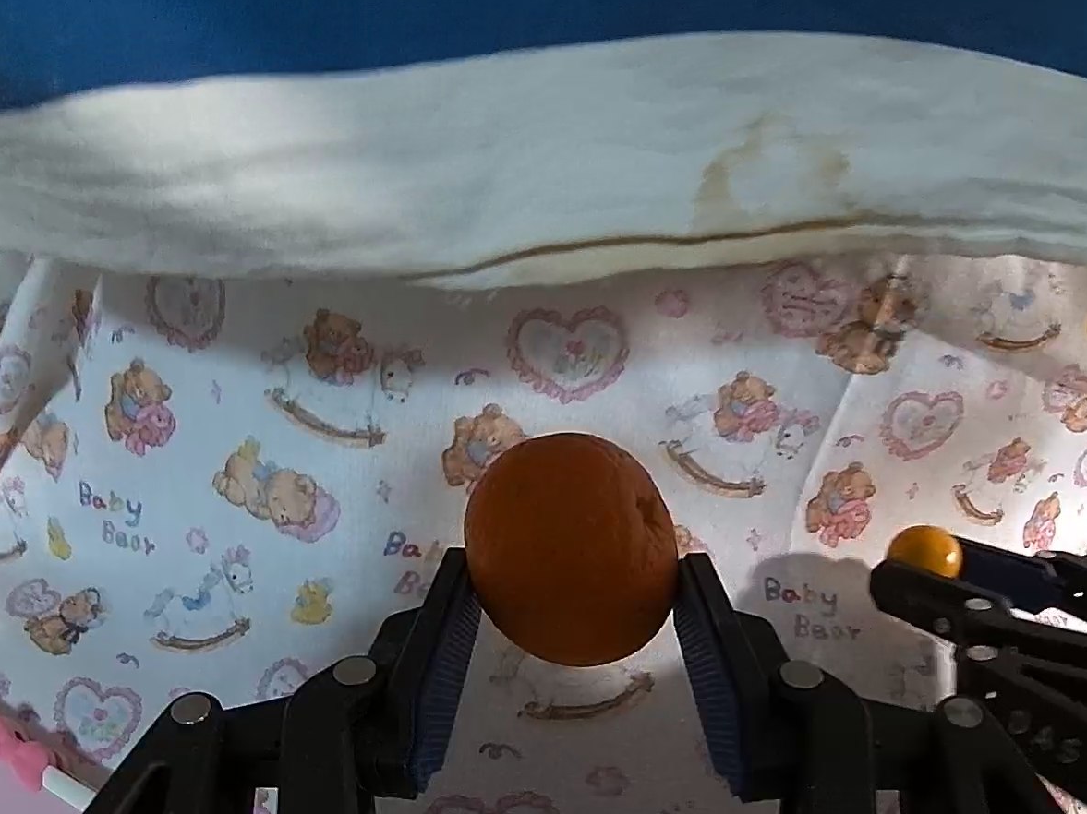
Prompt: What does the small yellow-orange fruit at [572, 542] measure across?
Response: Close to 4.1 centimetres.

